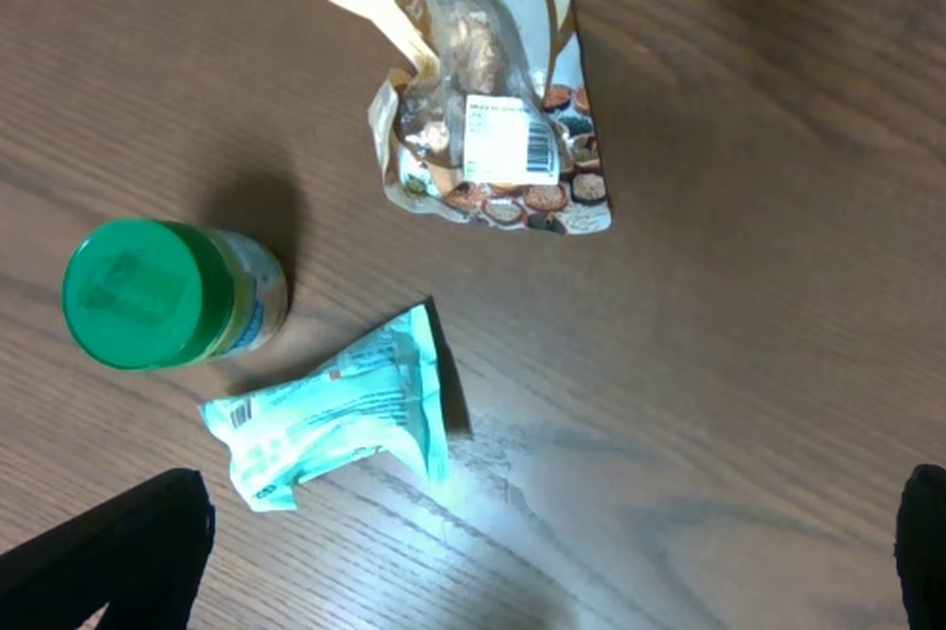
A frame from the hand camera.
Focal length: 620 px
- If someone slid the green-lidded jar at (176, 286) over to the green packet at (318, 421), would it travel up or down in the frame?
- Down.
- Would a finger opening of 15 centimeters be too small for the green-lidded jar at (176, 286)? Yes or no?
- No.
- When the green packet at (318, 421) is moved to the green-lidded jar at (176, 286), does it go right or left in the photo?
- Left.
